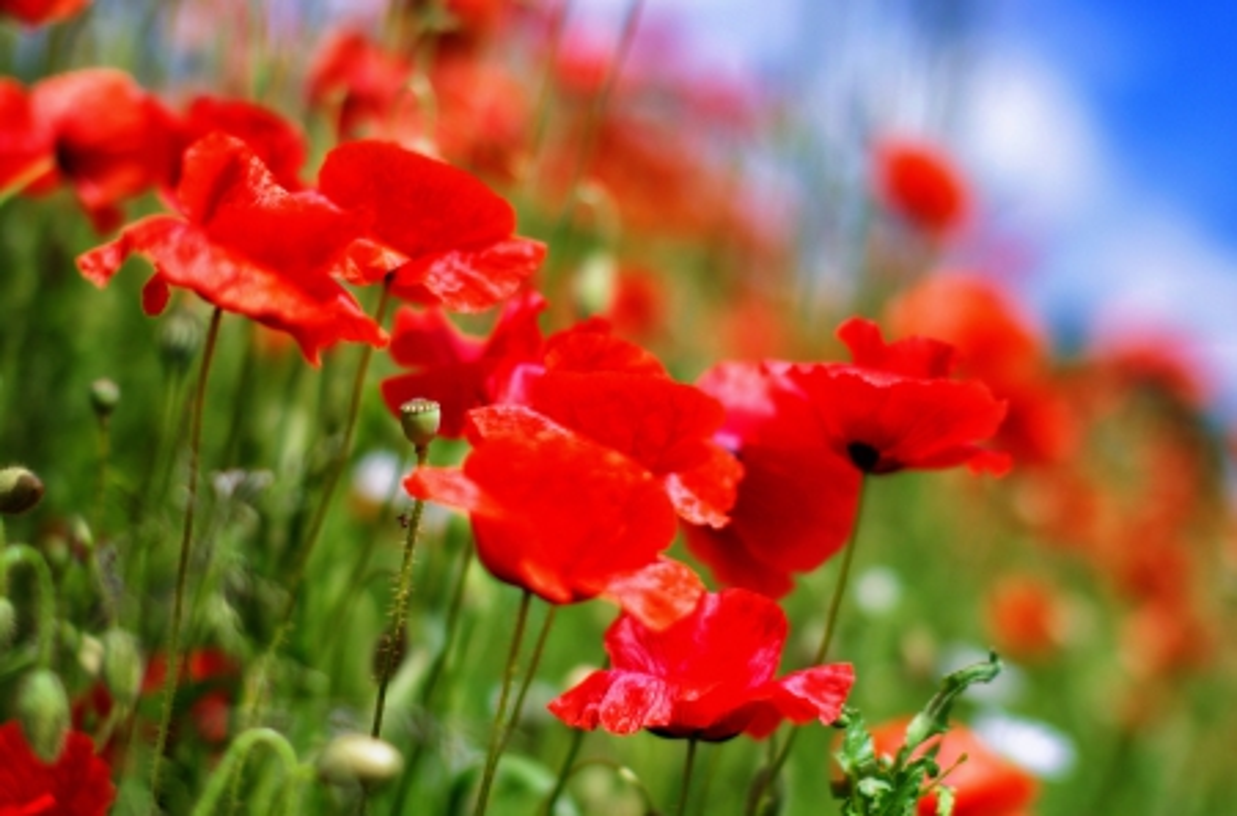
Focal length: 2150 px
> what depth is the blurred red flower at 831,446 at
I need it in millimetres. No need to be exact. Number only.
582
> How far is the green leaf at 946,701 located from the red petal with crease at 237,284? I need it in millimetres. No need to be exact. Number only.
197
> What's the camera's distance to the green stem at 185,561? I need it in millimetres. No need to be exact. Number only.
527
